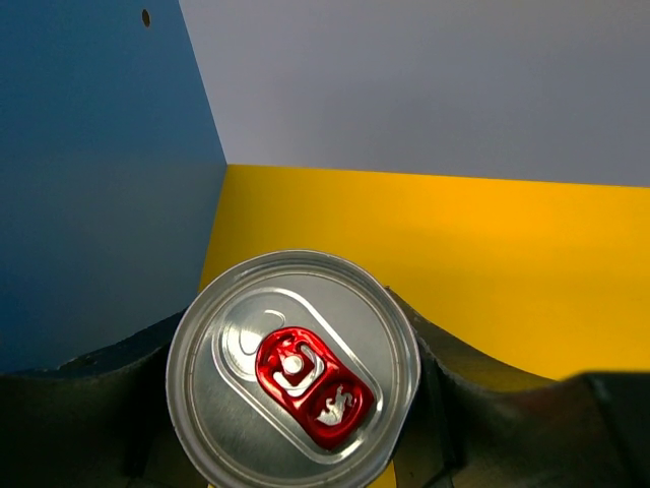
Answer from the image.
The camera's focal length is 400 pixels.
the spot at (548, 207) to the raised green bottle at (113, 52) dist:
not in frame
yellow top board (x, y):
(488, 255)
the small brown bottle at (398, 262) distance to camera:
no small brown bottle visible
